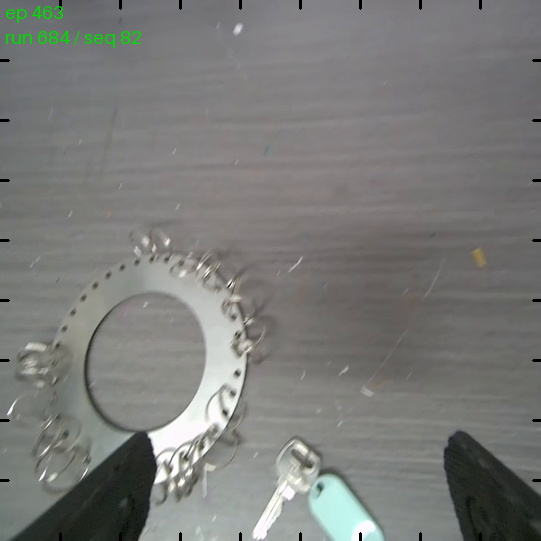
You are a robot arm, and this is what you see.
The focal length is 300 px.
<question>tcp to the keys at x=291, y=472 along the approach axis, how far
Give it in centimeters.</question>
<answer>4.8 cm</answer>
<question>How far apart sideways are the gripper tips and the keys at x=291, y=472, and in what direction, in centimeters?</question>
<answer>0.5 cm left</answer>
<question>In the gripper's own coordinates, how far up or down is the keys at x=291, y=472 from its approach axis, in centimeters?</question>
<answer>9.1 cm down</answer>
